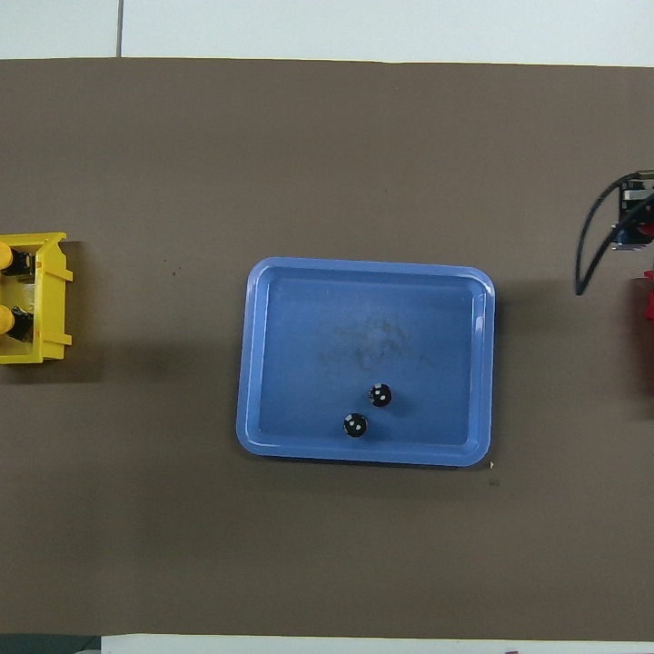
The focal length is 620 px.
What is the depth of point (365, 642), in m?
0.81
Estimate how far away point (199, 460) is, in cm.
84.0
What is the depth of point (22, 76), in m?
0.90
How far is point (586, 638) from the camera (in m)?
0.81
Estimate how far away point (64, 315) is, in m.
0.84
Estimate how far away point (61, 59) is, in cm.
90.2
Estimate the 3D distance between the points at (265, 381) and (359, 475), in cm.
17.9
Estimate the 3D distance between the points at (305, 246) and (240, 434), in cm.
27.3
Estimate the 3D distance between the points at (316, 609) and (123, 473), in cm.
31.3
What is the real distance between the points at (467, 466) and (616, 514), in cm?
21.0
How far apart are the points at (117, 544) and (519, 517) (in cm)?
53.1
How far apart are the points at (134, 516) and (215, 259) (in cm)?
36.2
